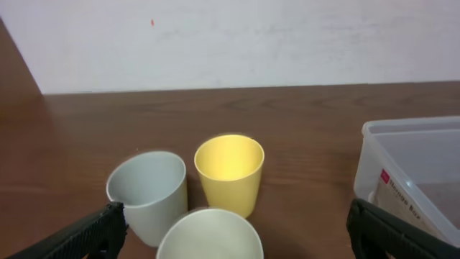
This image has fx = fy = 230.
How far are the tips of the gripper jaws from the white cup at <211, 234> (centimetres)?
13.0 centimetres
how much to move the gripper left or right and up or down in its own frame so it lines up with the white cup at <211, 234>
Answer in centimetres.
left 1.7 centimetres / down 10.4 centimetres
